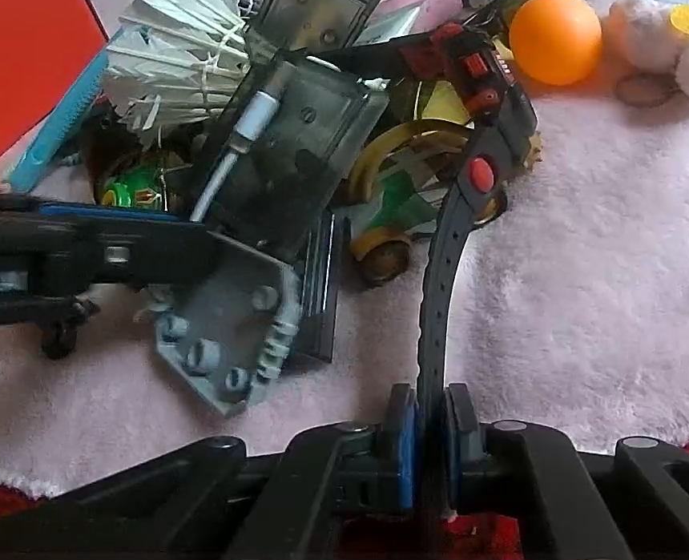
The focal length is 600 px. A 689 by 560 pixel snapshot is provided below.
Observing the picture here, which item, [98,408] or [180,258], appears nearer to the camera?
[180,258]

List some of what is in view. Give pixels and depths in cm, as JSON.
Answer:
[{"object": "watch strap", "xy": [442, 278], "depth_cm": 14.1}]

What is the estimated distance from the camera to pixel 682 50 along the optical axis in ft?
0.626

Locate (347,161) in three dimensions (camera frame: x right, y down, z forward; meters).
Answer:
(0.000, -0.035, 0.174)

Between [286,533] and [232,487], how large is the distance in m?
0.021

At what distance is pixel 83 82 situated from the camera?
11.45 inches

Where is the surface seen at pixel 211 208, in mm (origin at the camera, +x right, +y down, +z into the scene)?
(-42, -22, 185)

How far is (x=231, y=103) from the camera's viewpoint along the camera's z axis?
0.635 ft

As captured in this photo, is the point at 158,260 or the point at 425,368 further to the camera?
the point at 158,260

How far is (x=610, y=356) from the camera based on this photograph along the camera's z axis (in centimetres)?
15.0

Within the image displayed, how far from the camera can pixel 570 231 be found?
0.596ft

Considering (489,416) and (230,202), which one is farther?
(230,202)

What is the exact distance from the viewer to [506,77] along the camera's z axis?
14.6cm

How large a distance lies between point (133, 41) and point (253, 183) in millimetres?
76

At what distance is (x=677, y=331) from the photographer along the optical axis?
14.7cm

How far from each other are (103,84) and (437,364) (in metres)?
0.157

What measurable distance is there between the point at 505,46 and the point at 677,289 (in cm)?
15.1

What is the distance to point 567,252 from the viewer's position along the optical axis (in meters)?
0.176
